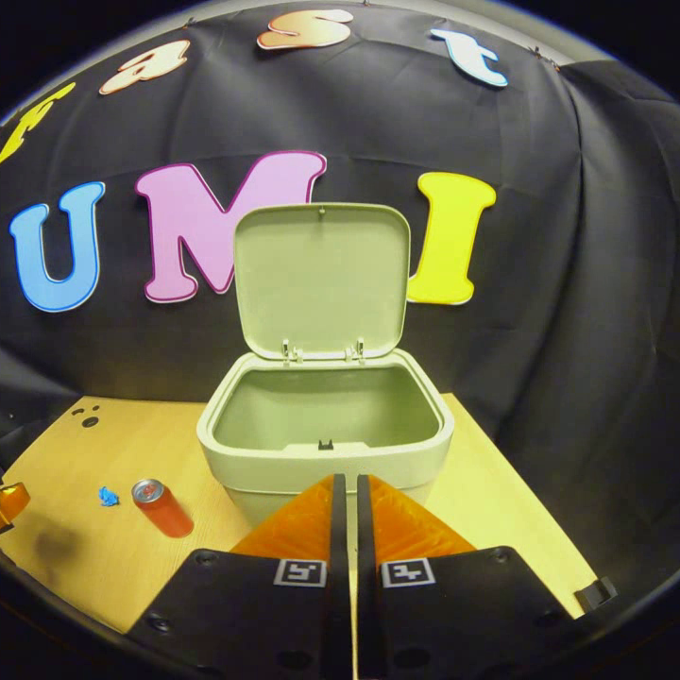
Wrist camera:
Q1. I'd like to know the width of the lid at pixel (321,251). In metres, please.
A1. approximately 0.185 m

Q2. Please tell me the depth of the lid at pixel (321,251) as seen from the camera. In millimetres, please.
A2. approximately 298 mm

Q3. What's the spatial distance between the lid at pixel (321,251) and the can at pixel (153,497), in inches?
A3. approximately 16.1 in

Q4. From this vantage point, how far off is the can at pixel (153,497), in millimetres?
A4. approximately 293 mm

